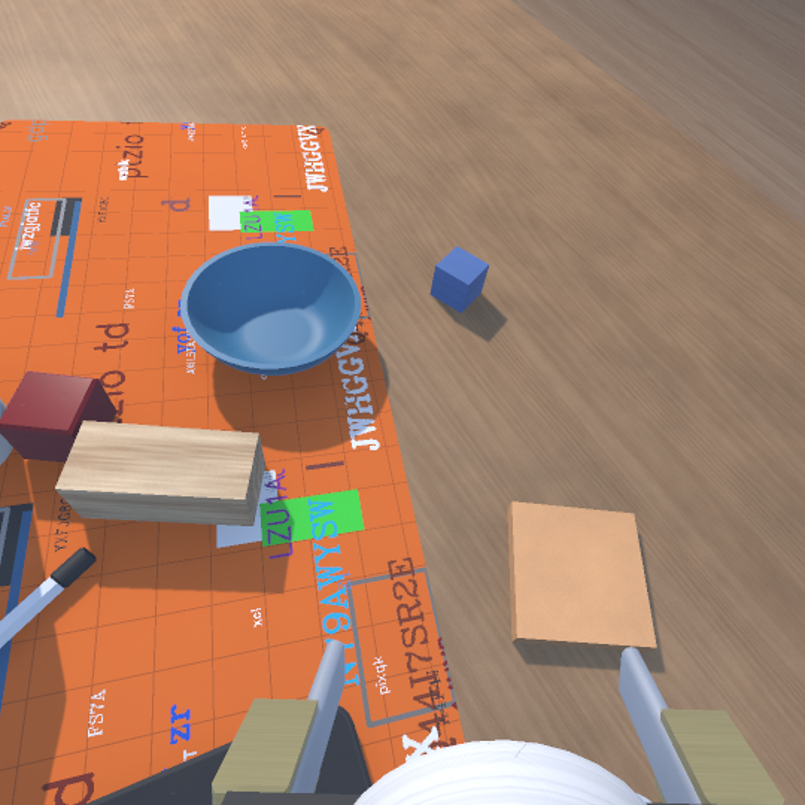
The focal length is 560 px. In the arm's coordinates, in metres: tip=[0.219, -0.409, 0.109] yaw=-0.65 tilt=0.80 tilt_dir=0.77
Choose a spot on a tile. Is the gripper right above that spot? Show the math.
Tile: pixel (577, 579)
Spot straight below the gripper: (443, 697)
Error right in the picture: about 0.059 m
Error up in the picture: about 0.048 m
Picture right, in the arm's axes = (cos(yaw), sin(yaw)) = (cos(-0.65), sin(-0.65)) = (0.796, -0.605)
Picture up, in the arm's axes = (-sin(yaw), cos(yaw)) = (0.605, 0.796)
Move = error right * picture right + error up * picture up = 0.059 * (0.796, -0.605) + 0.048 * (0.605, 0.796) = (0.076, 0.003) m
New position = tip + move = (0.219, -0.409) + (0.076, 0.003) = (0.295, -0.406) m
Length of the move = sqrt(0.076^2 + 0.003^2) = 0.076 m
Lined up (within 0.02 m)? 0.076 >= 0.02, so no
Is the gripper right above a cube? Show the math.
Cube: pixel (52, 413)
Spot straight below the gripper: (443, 697)
Error right in the picture: about -0.171 m
Error up in the picture: about 0.094 m
Picture right, in the arm's axes = (cos(yaw), sin(yaw)) = (cos(-0.65), sin(-0.65)) = (0.796, -0.605)
Picture up, in the arm's axes = (-sin(yaw), cos(yaw)) = (0.605, 0.796)
Move = error right * picture right + error up * picture up = -0.171 * (0.796, -0.605) + 0.094 * (0.605, 0.796) = (-0.079, 0.178) m
New position = tip + move = (0.219, -0.409) + (-0.079, 0.178) = (0.140, -0.231) m
Length of the move = sqrt((-0.079)^2 + 0.178^2) = 0.195 m
Lined up (within 0.02 m)? 0.195 >= 0.02, so no
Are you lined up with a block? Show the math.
Block: pixel (163, 474)
Spot straight below the gripper: (443, 697)
Error right in the picture: about -0.119 m
Error up in the picture: about 0.071 m
Picture right, in the arm's axes = (cos(yaw), sin(yaw)) = (cos(-0.65), sin(-0.65)) = (0.796, -0.605)
Picture up, in the arm's axes = (-sin(yaw), cos(yaw)) = (0.605, 0.796)
Move = error right * picture right + error up * picture up = -0.119 * (0.796, -0.605) + 0.071 * (0.605, 0.796) = (-0.052, 0.129) m
New position = tip + move = (0.219, -0.409) + (-0.052, 0.129) = (0.167, -0.280) m
Length of the move = sqrt((-0.052)^2 + 0.129^2) = 0.139 m
Lined up (within 0.02 m)? 0.139 >= 0.02, so no
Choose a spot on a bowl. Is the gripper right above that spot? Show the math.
Bowl: pixel (270, 307)
Spot straight below the gripper: (443, 697)
Error right in the picture: about -0.103 m
Error up in the picture: about 0.190 m
Picture right, in the arm's axes = (cos(yaw), sin(yaw)) = (cos(-0.65), sin(-0.65)) = (0.796, -0.605)
Picture up, in the arm's axes = (-sin(yaw), cos(yaw)) = (0.605, 0.796)
Move = error right * picture right + error up * picture up = -0.103 * (0.796, -0.605) + 0.190 * (0.605, 0.796) = (0.033, 0.214) m
New position = tip + move = (0.219, -0.409) + (0.033, 0.214) = (0.252, -0.195) m
Length of the move = sqrt(0.033^2 + 0.214^2) = 0.217 m
Lined up (within 0.02 m)? 0.217 >= 0.02, so no
